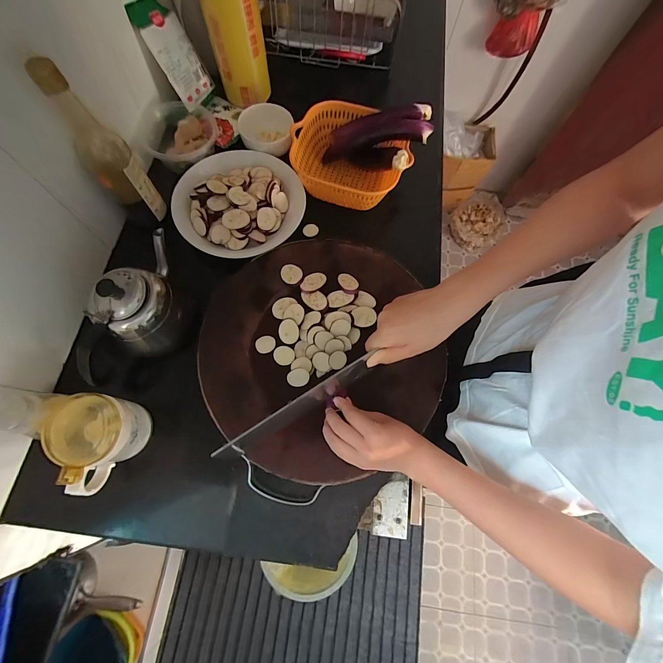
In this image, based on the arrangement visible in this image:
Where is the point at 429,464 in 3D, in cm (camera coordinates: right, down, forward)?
(11.6, 15.7, 36.7)

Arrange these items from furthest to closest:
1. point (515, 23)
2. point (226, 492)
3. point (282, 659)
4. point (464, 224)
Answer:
point (464, 224) > point (282, 659) > point (515, 23) > point (226, 492)

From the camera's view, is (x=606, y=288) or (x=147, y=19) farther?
(x=147, y=19)

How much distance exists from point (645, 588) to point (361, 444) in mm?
245

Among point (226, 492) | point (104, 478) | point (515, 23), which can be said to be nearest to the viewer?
point (104, 478)

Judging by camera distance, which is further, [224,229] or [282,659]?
[282,659]

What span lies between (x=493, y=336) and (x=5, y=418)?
627 millimetres

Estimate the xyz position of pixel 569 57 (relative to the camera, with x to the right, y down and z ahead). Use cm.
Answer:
(81.4, -93.7, 105.6)

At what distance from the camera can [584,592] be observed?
0.264m

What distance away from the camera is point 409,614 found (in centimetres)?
100.9

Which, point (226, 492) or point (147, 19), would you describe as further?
point (147, 19)

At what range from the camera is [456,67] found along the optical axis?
3.649 feet

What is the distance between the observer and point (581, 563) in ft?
0.885

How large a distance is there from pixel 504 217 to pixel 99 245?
154.4cm

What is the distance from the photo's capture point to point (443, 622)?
100.7cm

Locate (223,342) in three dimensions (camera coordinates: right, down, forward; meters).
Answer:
(-0.158, 0.016, 0.454)

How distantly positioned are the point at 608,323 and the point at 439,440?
0.280 m

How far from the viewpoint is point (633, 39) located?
82.6 cm

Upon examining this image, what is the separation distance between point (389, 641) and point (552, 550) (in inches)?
41.46

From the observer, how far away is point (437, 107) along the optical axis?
69.4 cm

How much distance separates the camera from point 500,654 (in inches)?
38.71

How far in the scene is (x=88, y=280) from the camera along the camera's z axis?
522 millimetres
